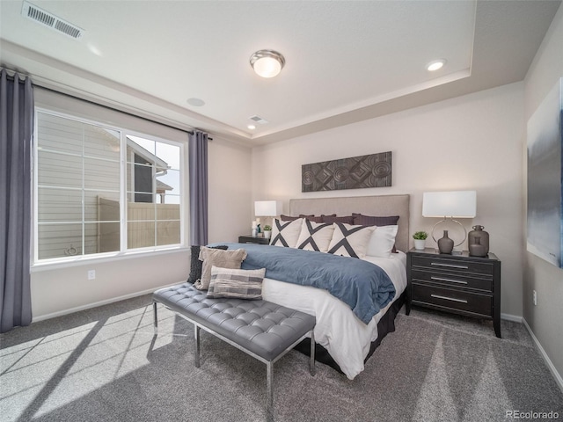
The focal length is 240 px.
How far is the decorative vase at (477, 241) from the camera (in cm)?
245.7
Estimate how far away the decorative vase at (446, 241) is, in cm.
257.8
